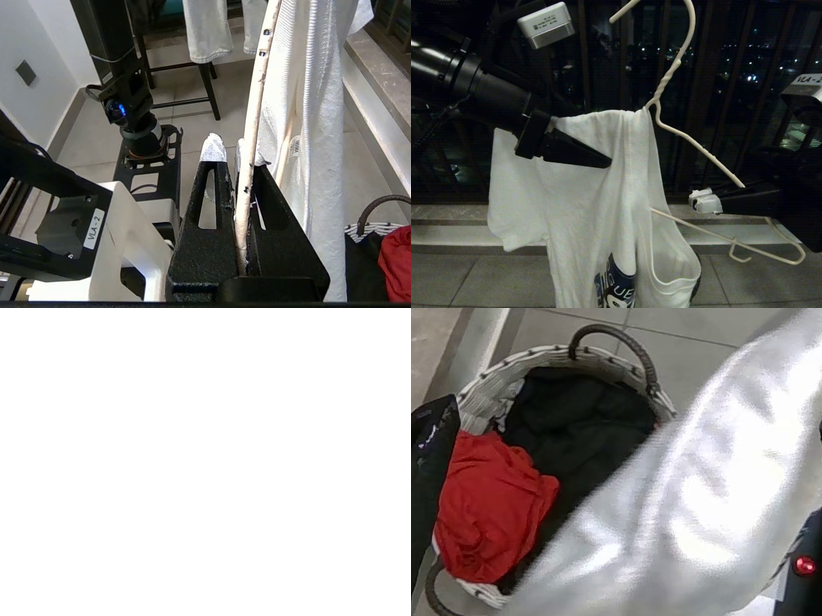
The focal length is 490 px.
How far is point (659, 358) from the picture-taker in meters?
1.051

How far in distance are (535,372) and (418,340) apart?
241 millimetres

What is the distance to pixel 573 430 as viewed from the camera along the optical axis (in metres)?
0.706

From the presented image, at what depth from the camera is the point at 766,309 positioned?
1067 millimetres

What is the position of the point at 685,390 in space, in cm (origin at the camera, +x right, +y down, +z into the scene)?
(14.4, -14.9, 101.9)

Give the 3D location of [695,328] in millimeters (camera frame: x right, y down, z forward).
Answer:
(173, -293, 1065)

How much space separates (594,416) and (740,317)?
52.9cm

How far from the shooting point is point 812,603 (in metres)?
0.673

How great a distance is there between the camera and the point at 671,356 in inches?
41.38

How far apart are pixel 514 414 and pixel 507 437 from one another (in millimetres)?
36

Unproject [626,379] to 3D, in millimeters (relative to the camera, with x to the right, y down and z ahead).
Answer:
(14, -121, 708)

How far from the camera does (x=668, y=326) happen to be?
1.071 metres

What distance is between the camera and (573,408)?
70.7 cm

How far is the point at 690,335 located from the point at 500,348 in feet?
1.358

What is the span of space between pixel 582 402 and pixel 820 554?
0.393m

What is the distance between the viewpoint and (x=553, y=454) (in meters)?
0.700

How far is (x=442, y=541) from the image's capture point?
0.643 metres

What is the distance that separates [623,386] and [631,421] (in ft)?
0.178
